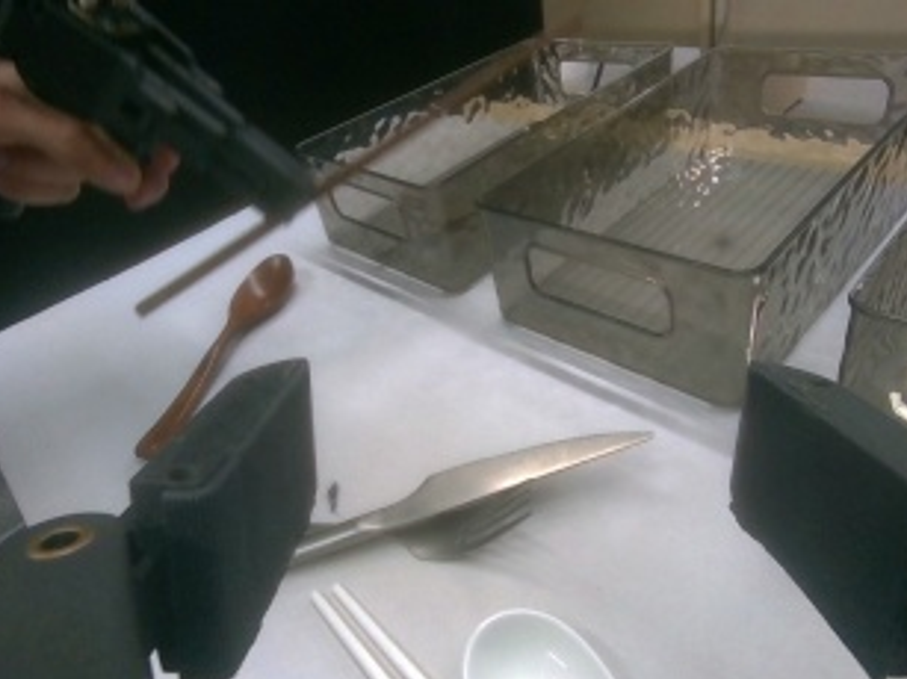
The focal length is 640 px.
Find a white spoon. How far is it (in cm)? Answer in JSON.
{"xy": [533, 668], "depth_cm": 20.8}
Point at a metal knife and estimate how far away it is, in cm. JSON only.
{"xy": [491, 476], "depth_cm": 26.8}
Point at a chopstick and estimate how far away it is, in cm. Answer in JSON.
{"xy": [373, 639], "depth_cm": 24.2}
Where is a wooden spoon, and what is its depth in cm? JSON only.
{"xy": [264, 290], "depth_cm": 43.5}
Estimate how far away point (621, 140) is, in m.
0.409
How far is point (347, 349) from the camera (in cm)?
39.0
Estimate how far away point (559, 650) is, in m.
0.211
